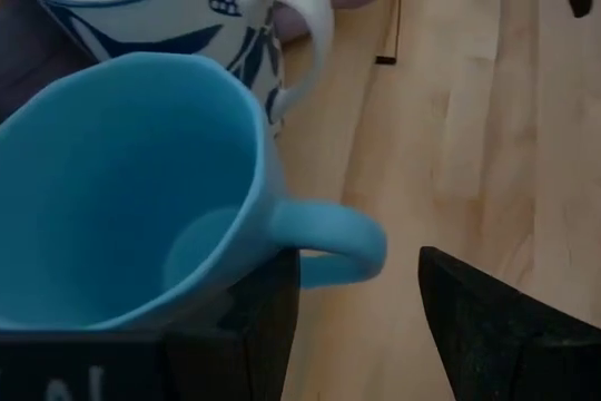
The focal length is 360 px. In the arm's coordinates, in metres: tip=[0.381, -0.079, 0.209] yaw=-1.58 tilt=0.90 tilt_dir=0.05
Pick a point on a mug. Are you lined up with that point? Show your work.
Mug: at (223, 29)
Spot straight below the gripper: (365, 365)
Error right in the picture: about -0.049 m
Error up in the picture: about 0.083 m
Picture right, in the arm's axes = (cos(yaw), sin(yaw)) = (cos(-1.58), sin(-1.58)) = (-0.009, -1.000)
Picture up, in the arm's axes = (-sin(yaw), cos(yaw)) = (1.000, -0.009)
Move = error right * picture right + error up * picture up = -0.049 * (-0.009, -1.000) + 0.083 * (1.000, -0.009) = (0.083, 0.048) m
New position = tip + move = (0.381, -0.079) + (0.083, 0.048) = (0.464, -0.031) m
Length of the move = sqrt(0.083^2 + 0.048^2) = 0.096 m
Lined up (within 0.02 m)? 0.096 >= 0.02, so no
